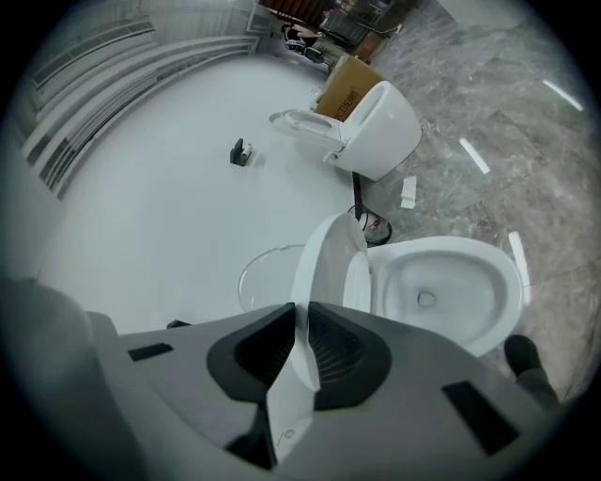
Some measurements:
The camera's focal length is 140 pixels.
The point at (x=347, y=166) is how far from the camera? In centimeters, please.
98.4
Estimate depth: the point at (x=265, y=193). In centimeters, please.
88.1
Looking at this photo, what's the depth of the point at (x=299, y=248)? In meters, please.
0.515
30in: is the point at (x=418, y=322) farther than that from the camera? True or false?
false
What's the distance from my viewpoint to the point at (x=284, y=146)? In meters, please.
1.088
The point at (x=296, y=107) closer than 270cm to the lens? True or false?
true
